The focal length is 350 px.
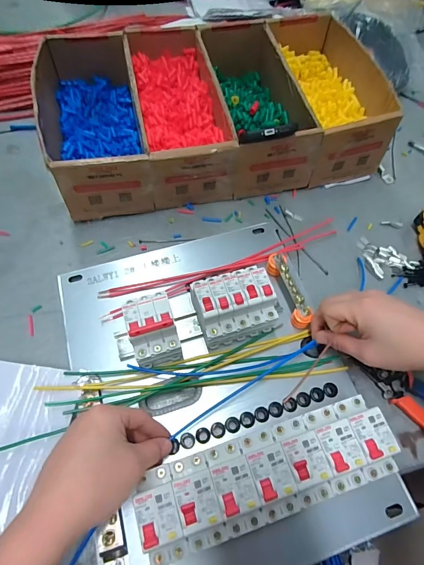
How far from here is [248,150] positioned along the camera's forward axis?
0.49 metres

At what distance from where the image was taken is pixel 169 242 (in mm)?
542

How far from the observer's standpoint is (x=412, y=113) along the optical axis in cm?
71.4

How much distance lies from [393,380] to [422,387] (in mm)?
34

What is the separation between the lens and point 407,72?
73.0 cm

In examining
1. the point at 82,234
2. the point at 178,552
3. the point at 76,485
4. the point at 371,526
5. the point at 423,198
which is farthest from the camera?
the point at 423,198

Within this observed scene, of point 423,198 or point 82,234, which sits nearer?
point 82,234

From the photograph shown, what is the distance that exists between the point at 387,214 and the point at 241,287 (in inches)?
13.09

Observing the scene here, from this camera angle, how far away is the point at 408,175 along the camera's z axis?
24.79 inches

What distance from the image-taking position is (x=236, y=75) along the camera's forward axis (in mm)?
705

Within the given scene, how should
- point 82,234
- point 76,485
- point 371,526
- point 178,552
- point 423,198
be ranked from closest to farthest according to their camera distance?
1. point 76,485
2. point 178,552
3. point 371,526
4. point 82,234
5. point 423,198

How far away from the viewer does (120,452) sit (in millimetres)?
298

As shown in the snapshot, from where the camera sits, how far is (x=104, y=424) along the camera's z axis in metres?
0.31

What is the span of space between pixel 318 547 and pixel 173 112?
622 millimetres

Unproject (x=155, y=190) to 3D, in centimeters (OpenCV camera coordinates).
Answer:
(-8.5, -13.8, 52.3)

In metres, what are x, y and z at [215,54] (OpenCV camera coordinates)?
(0.007, -0.436, 0.665)

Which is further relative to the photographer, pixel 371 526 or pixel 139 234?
pixel 139 234

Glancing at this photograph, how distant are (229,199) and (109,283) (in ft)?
0.79

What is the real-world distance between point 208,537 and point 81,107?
0.68 metres

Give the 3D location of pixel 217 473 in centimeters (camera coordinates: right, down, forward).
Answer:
(0.5, 17.5, 31.9)

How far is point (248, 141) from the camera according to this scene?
485 millimetres

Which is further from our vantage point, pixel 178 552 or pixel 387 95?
pixel 387 95

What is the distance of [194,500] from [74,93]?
67.5 centimetres
